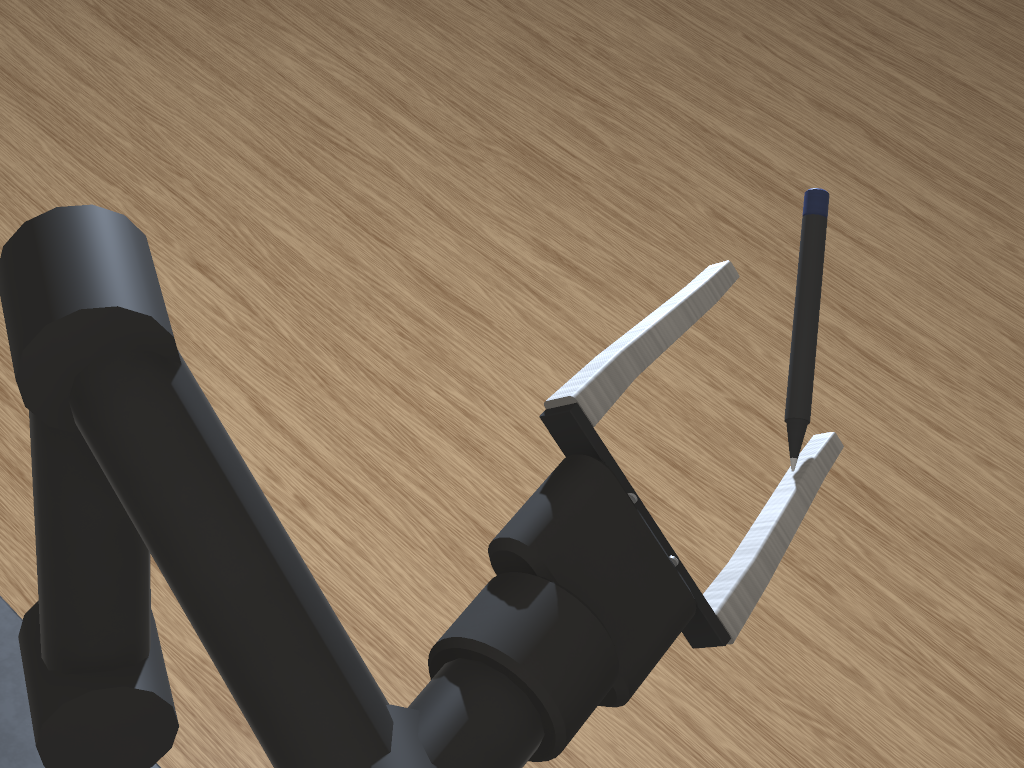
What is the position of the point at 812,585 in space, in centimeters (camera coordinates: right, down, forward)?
(37.6, 25.2, 266.7)

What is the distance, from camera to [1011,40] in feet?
12.725

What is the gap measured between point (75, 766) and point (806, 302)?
39.7cm

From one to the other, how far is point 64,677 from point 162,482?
0.180 m

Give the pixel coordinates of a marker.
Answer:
(806, 319)

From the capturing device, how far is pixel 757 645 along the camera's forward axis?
2.571 m

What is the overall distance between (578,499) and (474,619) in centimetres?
7.0

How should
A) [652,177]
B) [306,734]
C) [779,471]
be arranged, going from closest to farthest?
[306,734]
[779,471]
[652,177]

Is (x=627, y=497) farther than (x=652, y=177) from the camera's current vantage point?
No

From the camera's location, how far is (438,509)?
269.2 cm

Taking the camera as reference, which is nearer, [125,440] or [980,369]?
[125,440]

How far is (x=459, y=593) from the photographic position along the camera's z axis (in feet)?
8.459

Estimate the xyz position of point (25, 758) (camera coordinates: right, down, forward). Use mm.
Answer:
(-261, 201, 1145)

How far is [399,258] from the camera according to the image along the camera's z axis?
10.202 ft

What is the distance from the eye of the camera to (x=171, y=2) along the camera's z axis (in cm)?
361.3

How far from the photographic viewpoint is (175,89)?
339.8 cm

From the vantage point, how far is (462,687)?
0.816 meters

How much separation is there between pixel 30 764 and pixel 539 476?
165.2 cm
